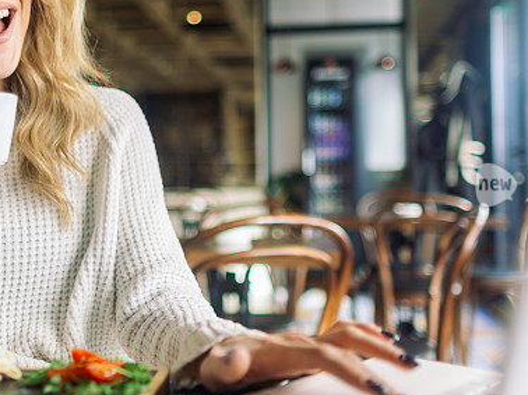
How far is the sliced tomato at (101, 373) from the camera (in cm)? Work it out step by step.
Endpoints: (86, 373), (123, 369)
True size ≈ 3.7 cm
Size in the image = √((123 - 86)² + (373 - 369)²) = 37 px
Focal length ≈ 690 px
Depth = focal length · true size / size in the image = 690 · 3.7 / 37 = 69.0 cm
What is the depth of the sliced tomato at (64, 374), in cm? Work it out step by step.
Endpoints: (48, 374), (83, 373)
True size ≈ 3.5 cm
Size in the image = √((83 - 48)² + (374 - 373)²) = 35 px
Depth = focal length · true size / size in the image = 690 · 3.5 / 35 = 69.0 cm
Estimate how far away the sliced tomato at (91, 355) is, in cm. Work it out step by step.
Endpoints: (70, 355), (111, 360)
True size ≈ 4.2 cm
Size in the image = √((111 - 70)² + (360 - 355)²) = 41 px
Depth = focal length · true size / size in the image = 690 · 4.2 / 41 = 70.7 cm
